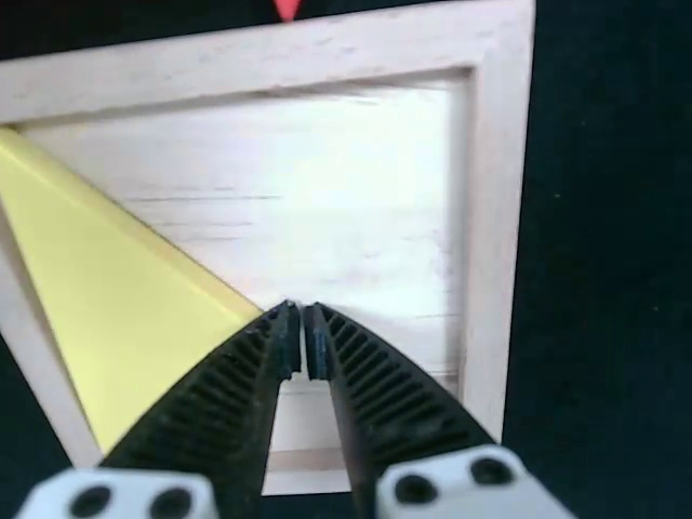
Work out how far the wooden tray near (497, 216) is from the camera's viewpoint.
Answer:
109 mm.
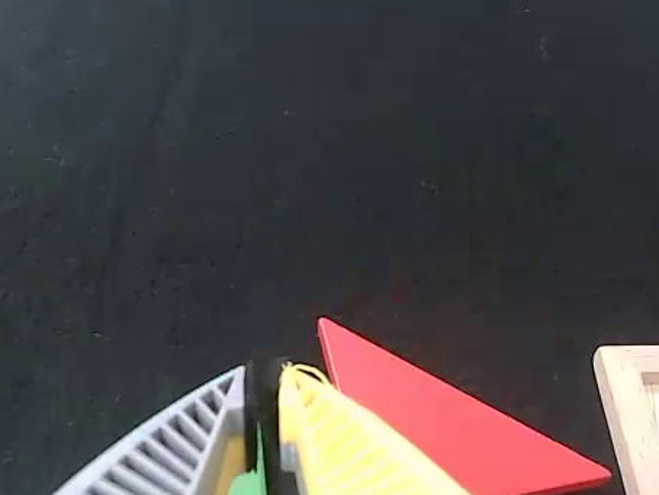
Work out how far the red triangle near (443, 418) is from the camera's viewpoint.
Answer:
186 mm.
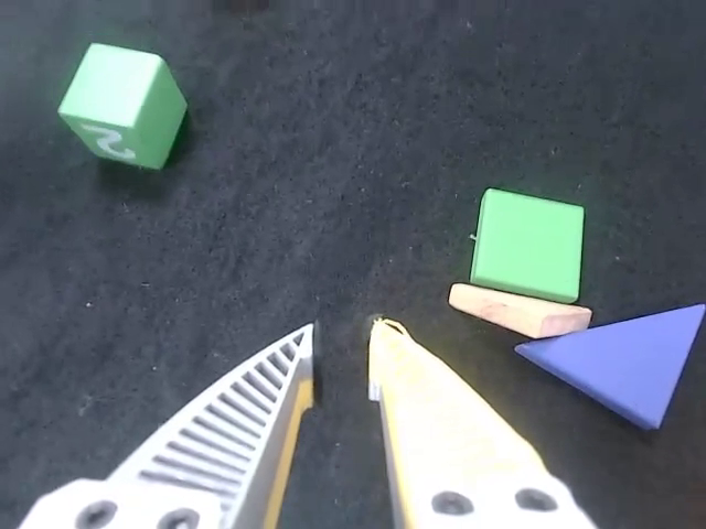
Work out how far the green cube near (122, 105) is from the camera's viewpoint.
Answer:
163 mm.
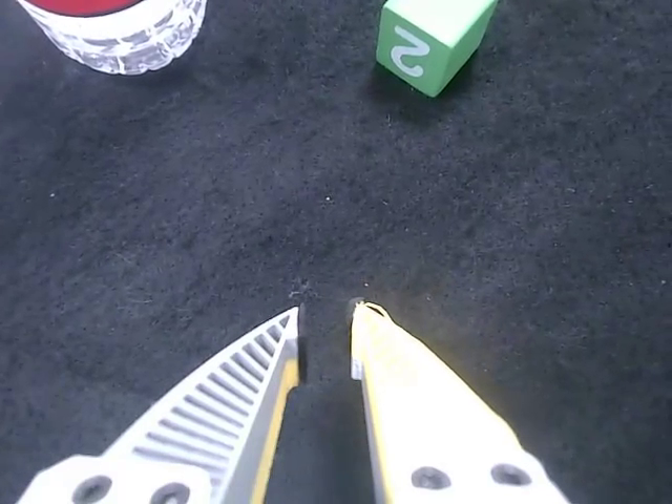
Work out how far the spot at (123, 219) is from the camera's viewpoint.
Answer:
161 mm.
